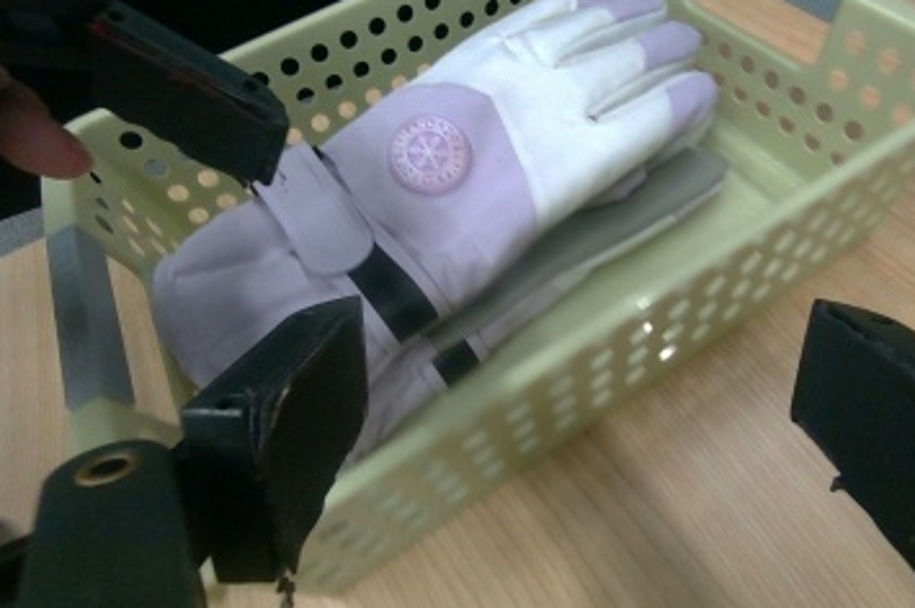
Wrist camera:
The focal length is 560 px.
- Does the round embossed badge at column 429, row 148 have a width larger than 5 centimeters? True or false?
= false
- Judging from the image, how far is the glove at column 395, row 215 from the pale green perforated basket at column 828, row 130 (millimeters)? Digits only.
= 187
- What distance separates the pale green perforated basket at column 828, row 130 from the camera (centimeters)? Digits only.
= 24.1
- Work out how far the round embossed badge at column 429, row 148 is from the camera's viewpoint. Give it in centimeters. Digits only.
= 20.7
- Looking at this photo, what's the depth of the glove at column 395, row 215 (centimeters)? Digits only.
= 20.1
